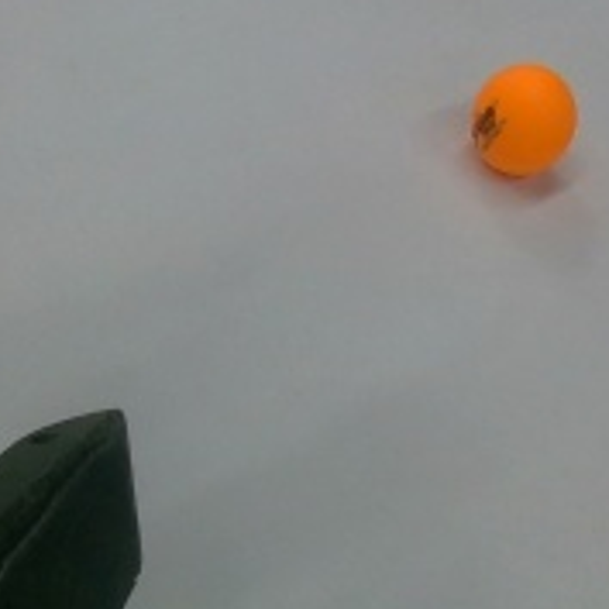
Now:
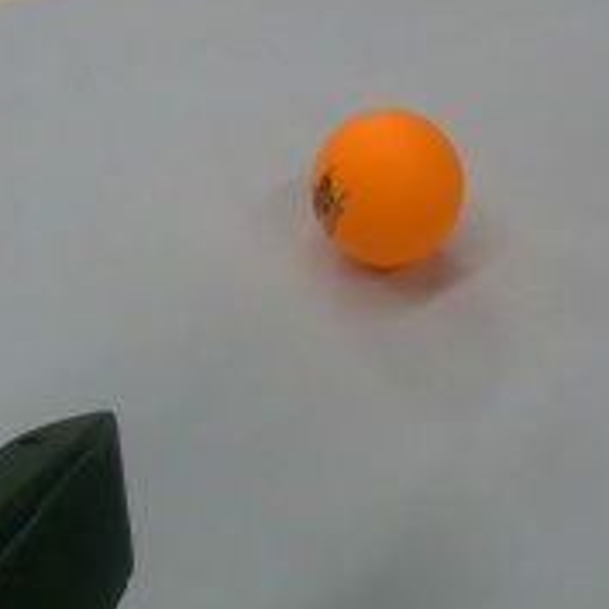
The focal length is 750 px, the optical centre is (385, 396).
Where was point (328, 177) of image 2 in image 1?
[492, 108]
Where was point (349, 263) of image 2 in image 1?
[488, 170]
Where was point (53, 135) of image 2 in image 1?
[263, 60]
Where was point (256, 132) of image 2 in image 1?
[408, 70]
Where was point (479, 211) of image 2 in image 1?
[571, 143]
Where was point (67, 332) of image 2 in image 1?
[304, 201]
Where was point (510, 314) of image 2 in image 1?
[595, 216]
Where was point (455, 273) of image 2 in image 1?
[557, 185]
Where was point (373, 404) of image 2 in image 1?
[510, 265]
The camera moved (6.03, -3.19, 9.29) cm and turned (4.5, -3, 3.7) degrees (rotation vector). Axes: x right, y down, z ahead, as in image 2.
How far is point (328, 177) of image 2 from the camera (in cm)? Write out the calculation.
In image 1: (492, 108)
Lens distortion: small
With the camera's turn undone = (492, 108) rotated by (-4.5, 3, -3.7) degrees = (512, 164)
Parallax in x = 512 - 328 = 184 px
Pixels from centre = 512 - 385 = 127 px
Depth = (focal length · move right - pixels from centre · move ahead) / parallax = (750 · 6.03 - 127 · 9.29) / 184 = (4522.5 - 1179.83) / 184 = 3342.67 / 184 = 18.2 cm
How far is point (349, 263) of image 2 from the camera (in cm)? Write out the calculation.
In image 1: (488, 170)
Lens distortion: small
With the camera's turn undone = (488, 170) rotated by (-4.5, 3, -3.7) degrees = (513, 224)
Parallax in x = 513 - 349 = 164 px
Pixels from centre = 513 - 385 = 128 px
Depth = (focal length · move right - pixels from centre · move ahead) / parallax = (750 · 6.03 - 128 · 9.29) / 164 = (4522.5 - 1189.12) / 164 = 3333.38 / 164 = 20.3 cm
